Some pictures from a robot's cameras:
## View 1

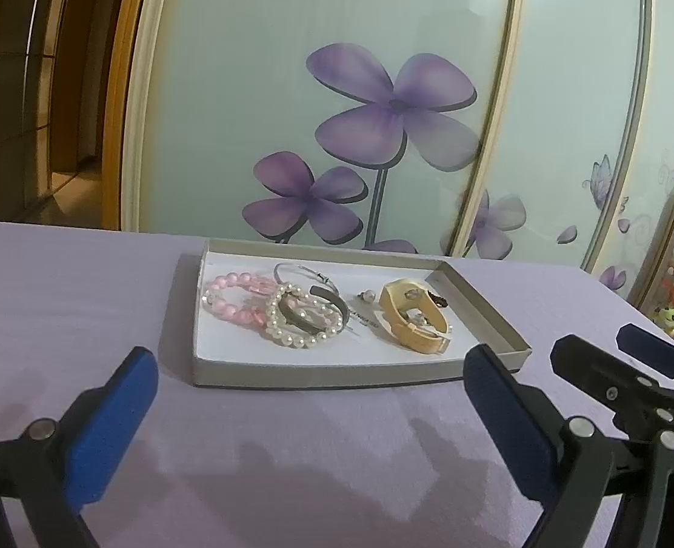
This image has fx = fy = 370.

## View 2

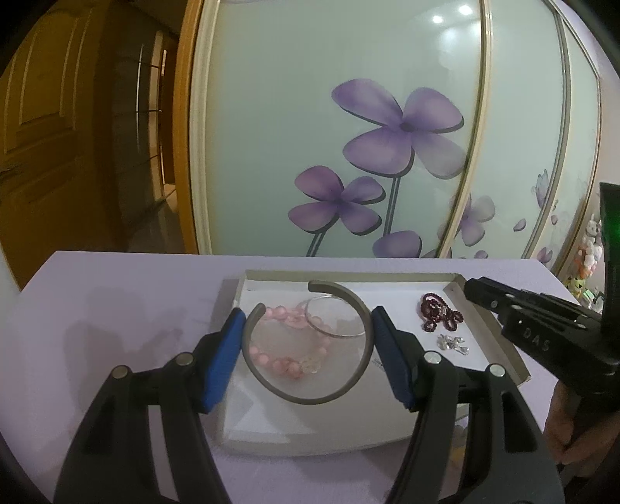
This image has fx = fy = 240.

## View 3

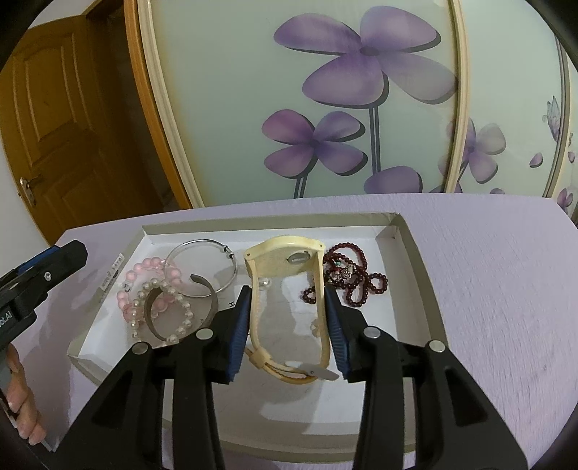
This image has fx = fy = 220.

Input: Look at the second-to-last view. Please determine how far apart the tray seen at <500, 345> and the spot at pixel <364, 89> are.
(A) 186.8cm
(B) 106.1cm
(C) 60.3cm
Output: (C) 60.3cm
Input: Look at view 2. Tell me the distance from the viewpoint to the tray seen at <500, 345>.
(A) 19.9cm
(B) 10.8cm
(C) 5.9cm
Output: (A) 19.9cm
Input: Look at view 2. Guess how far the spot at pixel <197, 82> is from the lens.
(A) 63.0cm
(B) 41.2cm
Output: (B) 41.2cm
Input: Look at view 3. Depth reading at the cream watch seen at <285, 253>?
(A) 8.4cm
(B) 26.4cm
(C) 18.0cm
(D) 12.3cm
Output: (D) 12.3cm
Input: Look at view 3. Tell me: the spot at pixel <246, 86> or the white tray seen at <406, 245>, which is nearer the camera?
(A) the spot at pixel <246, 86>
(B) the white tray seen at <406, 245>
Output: (B) the white tray seen at <406, 245>
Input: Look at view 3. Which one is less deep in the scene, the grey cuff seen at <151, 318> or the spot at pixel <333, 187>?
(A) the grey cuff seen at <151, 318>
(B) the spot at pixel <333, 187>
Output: (A) the grey cuff seen at <151, 318>
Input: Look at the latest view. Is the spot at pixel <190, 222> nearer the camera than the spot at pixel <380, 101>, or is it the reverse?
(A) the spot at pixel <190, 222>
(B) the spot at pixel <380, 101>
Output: (A) the spot at pixel <190, 222>
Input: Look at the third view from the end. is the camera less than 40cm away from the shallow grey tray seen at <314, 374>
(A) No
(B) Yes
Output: (B) Yes
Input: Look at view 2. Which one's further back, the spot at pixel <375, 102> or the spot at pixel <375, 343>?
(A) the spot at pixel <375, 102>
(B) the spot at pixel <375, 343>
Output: (A) the spot at pixel <375, 102>
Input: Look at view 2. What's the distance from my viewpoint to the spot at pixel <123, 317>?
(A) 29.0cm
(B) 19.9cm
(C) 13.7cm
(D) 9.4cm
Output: (B) 19.9cm
